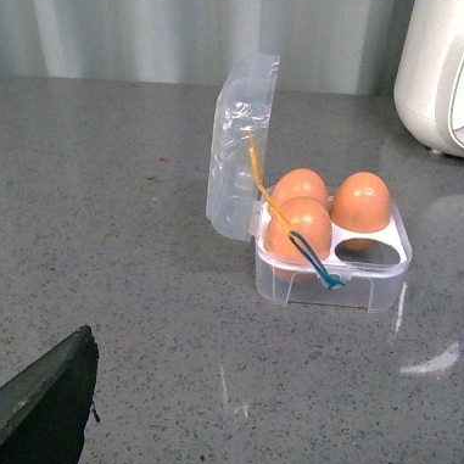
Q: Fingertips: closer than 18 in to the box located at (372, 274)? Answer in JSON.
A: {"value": true}
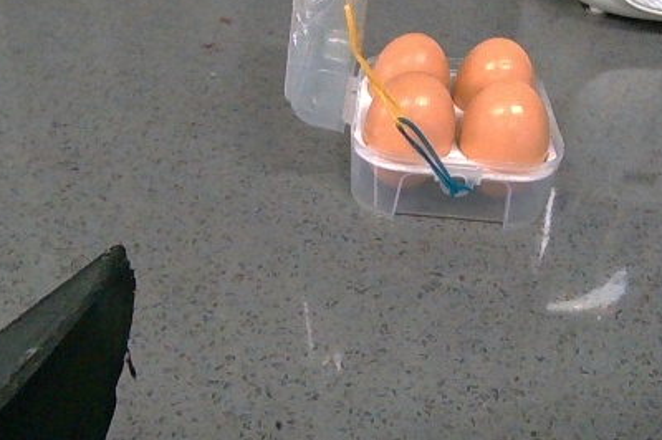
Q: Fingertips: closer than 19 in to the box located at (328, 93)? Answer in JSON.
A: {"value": true}
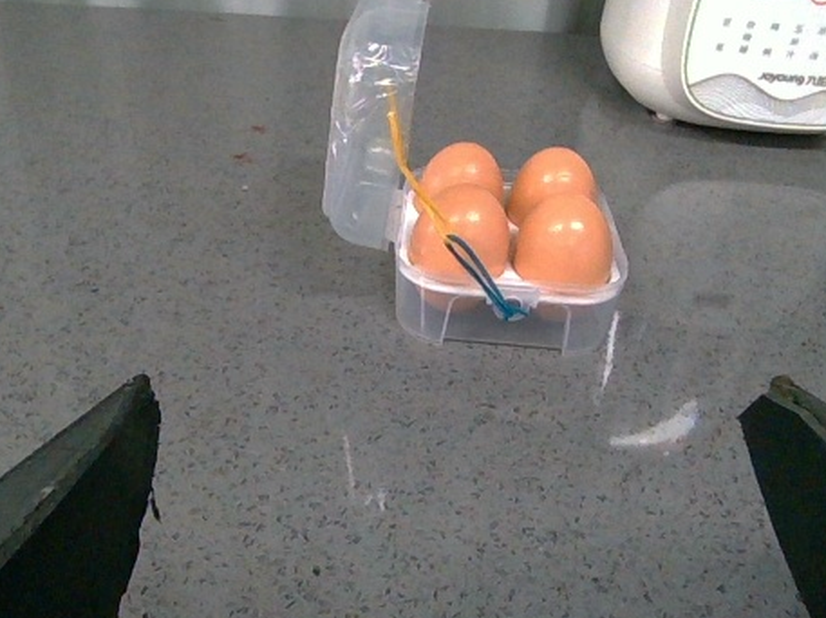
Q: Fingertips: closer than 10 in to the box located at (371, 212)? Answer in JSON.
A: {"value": true}
